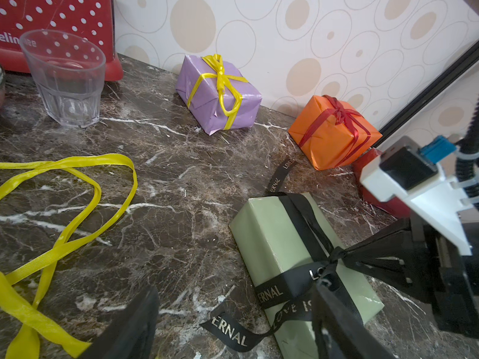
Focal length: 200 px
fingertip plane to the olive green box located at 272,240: 13 cm.
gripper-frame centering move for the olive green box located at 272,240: Right 5 cm / down 8 cm.
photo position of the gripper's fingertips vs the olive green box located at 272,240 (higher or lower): Lower.
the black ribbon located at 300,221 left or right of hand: Right.
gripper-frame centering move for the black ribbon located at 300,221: Right 9 cm / down 9 cm.
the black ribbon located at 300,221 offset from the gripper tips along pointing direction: 17 cm.
